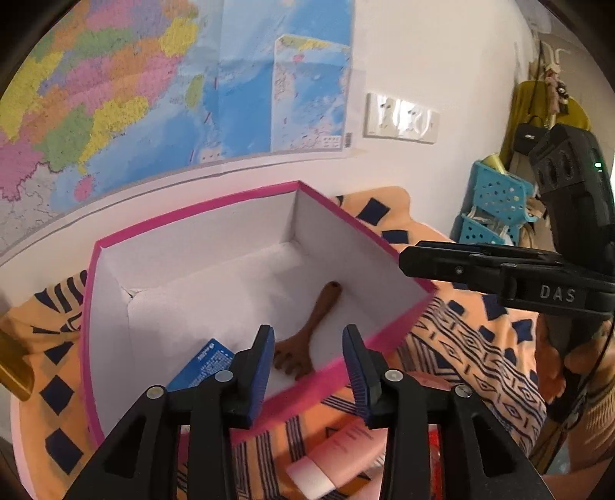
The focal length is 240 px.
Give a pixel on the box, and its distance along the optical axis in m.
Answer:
[215, 204], 0.272 m

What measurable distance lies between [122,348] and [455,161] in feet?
2.803

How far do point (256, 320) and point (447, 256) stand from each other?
0.218 metres

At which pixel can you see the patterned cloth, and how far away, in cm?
(481, 365), 22.8 cm

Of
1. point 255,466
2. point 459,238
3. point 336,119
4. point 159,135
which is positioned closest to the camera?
point 255,466

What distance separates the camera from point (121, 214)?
0.785 feet

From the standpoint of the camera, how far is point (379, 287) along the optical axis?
25.4 centimetres

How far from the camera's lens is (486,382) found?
0.209m

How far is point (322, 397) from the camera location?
195 millimetres

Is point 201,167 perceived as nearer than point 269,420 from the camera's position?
No

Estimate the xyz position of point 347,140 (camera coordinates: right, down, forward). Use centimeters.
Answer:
(6.7, -22.4, 36.1)

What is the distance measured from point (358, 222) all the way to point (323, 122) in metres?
0.193

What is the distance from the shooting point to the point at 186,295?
0.934 feet

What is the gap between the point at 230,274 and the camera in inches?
12.62

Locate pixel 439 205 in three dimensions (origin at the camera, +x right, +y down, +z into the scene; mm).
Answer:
(418, -206, 651)

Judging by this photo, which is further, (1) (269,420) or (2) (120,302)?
(2) (120,302)

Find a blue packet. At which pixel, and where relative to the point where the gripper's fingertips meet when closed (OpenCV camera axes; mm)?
(200, 364), offset (-102, 53, 65)

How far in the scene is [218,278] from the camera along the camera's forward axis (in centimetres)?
31.2

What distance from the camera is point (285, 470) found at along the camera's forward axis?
15.2 cm

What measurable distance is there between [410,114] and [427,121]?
70 mm
